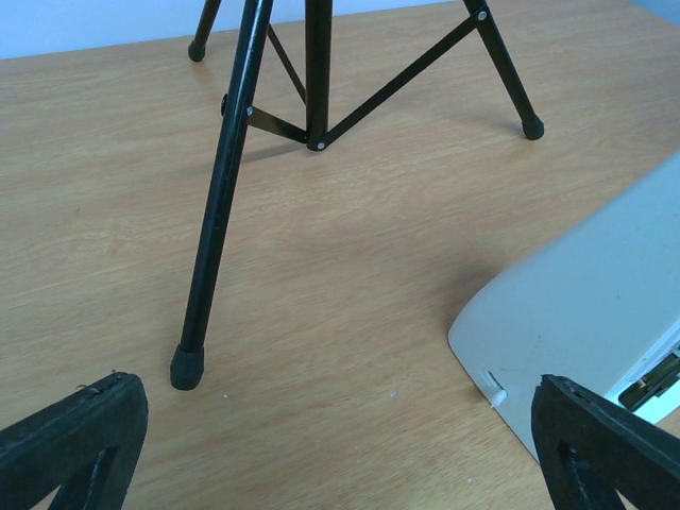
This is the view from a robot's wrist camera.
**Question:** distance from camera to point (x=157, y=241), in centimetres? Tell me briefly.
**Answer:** The z-distance from the camera to point (x=157, y=241) is 31.5 cm.

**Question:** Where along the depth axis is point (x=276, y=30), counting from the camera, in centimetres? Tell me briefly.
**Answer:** Along the camera's viewing axis, point (x=276, y=30) is 53.7 cm out.

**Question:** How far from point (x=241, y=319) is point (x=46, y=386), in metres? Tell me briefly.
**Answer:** The distance of point (x=46, y=386) from point (x=241, y=319) is about 0.119 m.

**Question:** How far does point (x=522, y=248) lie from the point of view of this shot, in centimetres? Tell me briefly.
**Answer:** The camera sees point (x=522, y=248) at a depth of 32.8 cm.

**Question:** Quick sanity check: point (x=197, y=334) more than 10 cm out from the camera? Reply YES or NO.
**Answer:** YES

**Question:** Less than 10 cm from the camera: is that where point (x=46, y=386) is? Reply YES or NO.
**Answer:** NO

